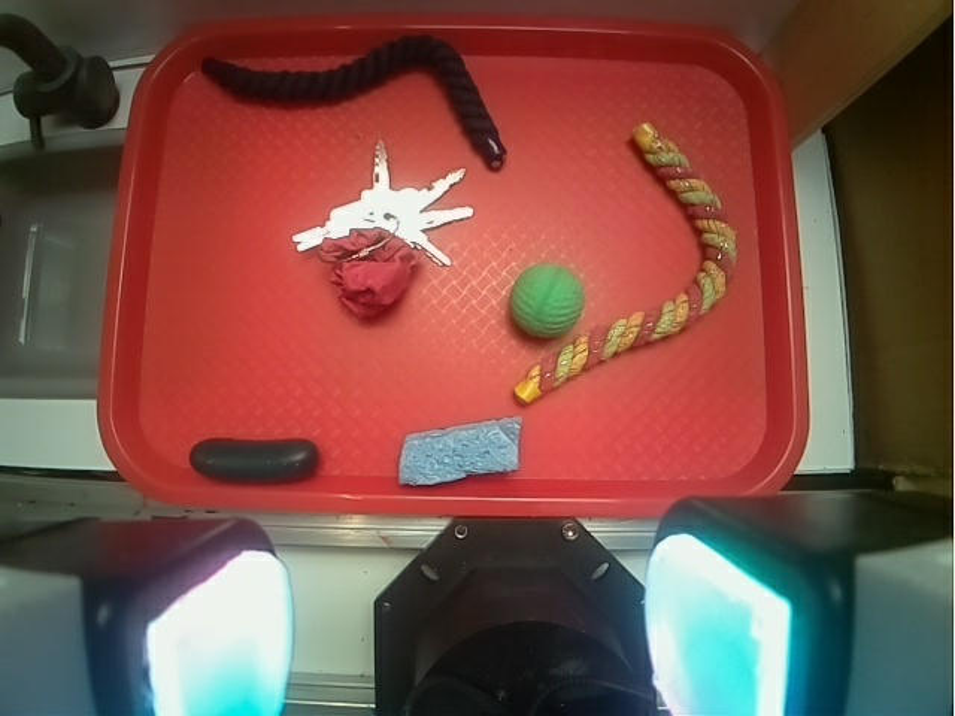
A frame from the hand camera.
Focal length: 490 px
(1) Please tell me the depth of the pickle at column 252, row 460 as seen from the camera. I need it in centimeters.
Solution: 26.4cm
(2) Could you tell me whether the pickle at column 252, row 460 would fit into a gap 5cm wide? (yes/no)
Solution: yes
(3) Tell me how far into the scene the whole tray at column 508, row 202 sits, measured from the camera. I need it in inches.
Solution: 11.8in
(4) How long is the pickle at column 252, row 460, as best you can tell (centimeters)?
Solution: 7.0cm
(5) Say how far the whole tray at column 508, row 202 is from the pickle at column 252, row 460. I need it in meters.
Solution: 0.210m
